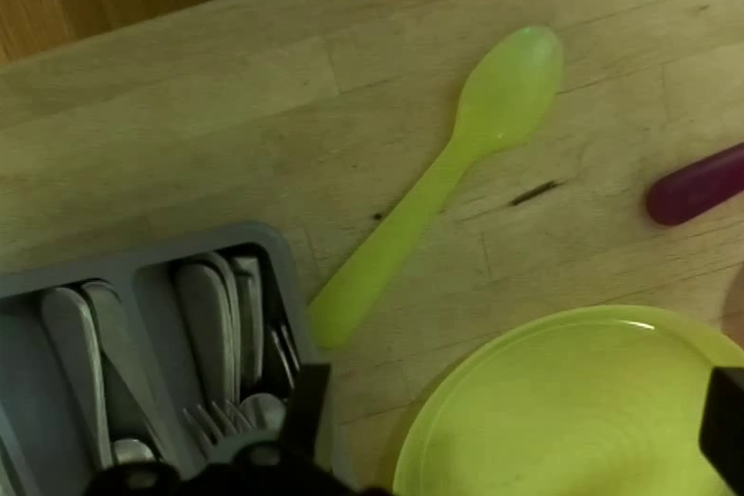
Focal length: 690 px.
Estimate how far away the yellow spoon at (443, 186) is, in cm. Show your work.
Actual size ≈ 15.8 cm
Opposite edges: (331, 348), (551, 31)
Size in the image = √((551 − 331)² + (348 − 31)²) = 386 px
Depth = focal length × actual size ÷ size in the image = 690 × 15.8 ÷ 386 = 28.2 cm
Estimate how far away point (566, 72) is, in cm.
27.6
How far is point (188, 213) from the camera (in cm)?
28.6
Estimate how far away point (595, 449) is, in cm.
33.6
